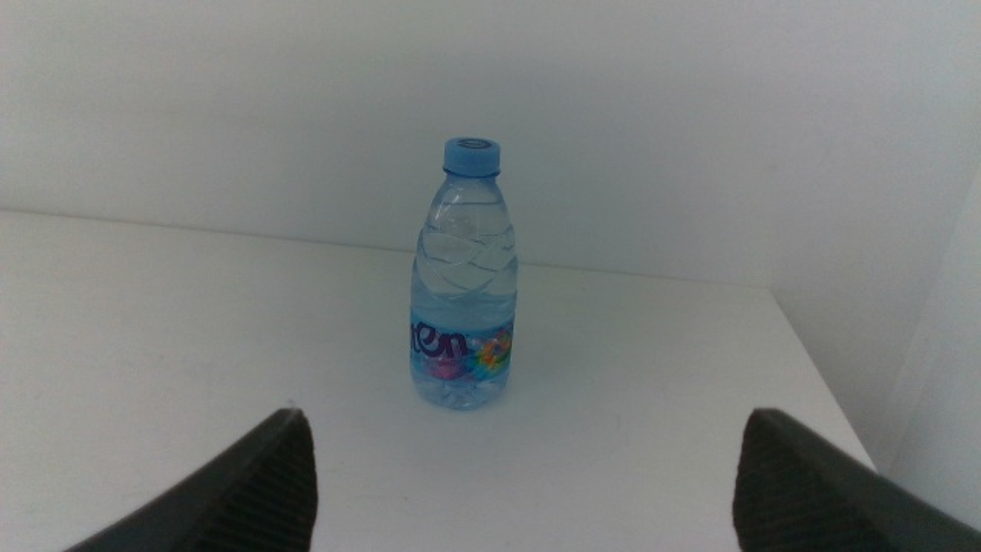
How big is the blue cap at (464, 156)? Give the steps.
Physical span ~ 3.1 cm
Endpoints: (444, 155), (499, 159)
Span in pixels = sqrt((499 - 444)**2 + (159 - 155)**2) = 55 px
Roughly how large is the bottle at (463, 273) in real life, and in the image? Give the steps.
Physical span ~ 16.6 cm
Endpoints: (458, 408), (470, 139)
Span in pixels = sqrt((470 - 458)**2 + (408 - 139)**2) = 269 px
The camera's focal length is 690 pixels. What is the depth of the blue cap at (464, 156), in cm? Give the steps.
Distance = focal length * physical span / span in pixels = 690 * 3.1 / 55 = 38.9 cm
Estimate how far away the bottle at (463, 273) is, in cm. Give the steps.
Distance = focal length * physical span / span in pixels = 690 * 16.6 / 269 = 42.6 cm
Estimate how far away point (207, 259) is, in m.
0.611
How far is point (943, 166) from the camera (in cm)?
59.8
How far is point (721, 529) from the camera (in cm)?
37.9
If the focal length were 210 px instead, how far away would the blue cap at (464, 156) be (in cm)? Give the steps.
Distance = focal length * physical span / span in pixels = 210 * 3.1 / 55 = 11.8 cm
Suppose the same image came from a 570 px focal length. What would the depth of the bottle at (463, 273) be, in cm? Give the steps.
Distance = focal length * physical span / span in pixels = 570 * 16.6 / 269 = 35.2 cm
